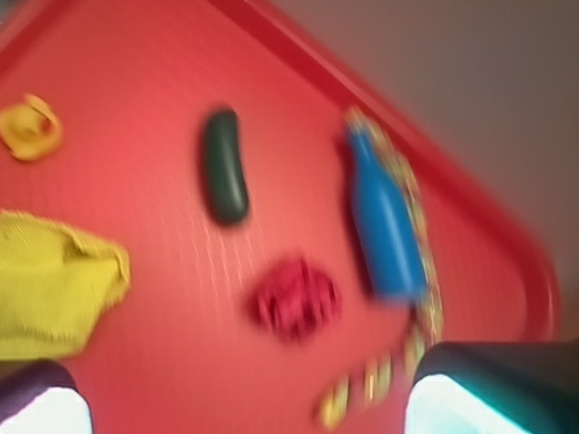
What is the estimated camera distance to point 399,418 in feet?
0.963

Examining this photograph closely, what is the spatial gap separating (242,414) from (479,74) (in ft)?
0.840

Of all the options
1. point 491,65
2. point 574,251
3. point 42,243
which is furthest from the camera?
point 574,251

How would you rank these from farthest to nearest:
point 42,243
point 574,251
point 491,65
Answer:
point 574,251
point 491,65
point 42,243

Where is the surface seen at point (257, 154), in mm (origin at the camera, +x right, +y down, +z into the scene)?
(-21, -41, 286)

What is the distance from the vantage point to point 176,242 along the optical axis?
261 mm

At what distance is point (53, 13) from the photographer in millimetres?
252

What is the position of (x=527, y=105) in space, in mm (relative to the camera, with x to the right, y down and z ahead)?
(147, -69, 279)

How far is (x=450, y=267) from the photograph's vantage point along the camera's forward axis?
1.062ft

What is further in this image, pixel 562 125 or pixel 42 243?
pixel 562 125

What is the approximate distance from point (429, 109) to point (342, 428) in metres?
0.222

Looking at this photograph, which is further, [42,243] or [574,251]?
[574,251]

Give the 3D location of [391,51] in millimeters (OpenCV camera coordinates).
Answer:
(67, -108, 293)

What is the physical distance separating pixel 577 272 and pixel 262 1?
307 mm

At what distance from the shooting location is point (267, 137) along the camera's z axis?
0.290 meters

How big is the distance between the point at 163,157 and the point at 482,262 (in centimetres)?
24.1

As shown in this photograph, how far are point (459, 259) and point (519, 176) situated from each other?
71 millimetres

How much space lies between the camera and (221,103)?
0.929 feet

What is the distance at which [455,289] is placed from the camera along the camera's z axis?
323 millimetres

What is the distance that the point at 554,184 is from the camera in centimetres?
30.9

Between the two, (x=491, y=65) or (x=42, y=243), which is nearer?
(x=42, y=243)

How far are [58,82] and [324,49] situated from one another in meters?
0.176

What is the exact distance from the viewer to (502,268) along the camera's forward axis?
0.339 metres
